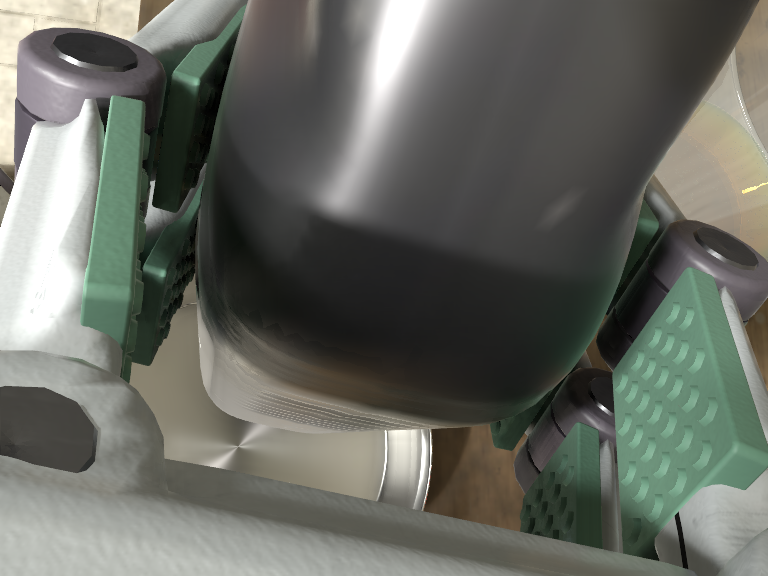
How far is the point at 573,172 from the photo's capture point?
6.7 cm

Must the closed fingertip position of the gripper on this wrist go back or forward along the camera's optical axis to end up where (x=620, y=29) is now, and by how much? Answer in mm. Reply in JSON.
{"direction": "back", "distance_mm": 68}

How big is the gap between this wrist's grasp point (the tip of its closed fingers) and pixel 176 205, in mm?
43

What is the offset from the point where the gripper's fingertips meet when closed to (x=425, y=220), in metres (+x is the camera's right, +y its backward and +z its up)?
(0.005, 0.060, -0.009)

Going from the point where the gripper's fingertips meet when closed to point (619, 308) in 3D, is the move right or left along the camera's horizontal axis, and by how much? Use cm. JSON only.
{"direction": "right", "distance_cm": 3.6}

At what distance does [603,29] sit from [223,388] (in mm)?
104

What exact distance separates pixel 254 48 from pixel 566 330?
4.7cm

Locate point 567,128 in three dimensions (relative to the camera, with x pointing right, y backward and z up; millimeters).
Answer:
(17, -65, 15)

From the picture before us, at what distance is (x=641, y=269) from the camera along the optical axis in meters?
0.10

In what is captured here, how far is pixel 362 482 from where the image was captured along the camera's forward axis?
0.973ft

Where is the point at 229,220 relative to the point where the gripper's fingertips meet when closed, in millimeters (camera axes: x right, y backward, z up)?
(-16, 52, -8)

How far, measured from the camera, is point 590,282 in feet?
0.25

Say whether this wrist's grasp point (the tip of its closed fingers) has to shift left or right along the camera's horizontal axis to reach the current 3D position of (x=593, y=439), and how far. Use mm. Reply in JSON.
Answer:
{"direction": "right", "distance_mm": 32}

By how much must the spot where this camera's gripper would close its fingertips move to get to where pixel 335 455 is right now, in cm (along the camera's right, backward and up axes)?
(-1.9, -16.8, -8.7)

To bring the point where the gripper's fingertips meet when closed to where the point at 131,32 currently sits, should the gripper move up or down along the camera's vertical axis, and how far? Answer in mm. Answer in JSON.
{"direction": "up", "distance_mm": 444}

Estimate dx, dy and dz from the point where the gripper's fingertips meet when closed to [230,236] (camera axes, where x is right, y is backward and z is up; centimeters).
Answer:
(-1.5, 5.2, -1.0)

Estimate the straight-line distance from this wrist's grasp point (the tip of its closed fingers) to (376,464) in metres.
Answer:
0.19

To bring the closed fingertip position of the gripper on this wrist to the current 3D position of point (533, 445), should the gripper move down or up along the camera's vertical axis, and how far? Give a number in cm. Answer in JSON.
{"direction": "down", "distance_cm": 4.2}

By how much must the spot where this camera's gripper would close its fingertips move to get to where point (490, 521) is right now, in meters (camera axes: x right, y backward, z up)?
(0.050, -0.190, -0.122)

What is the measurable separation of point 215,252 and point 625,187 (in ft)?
0.15
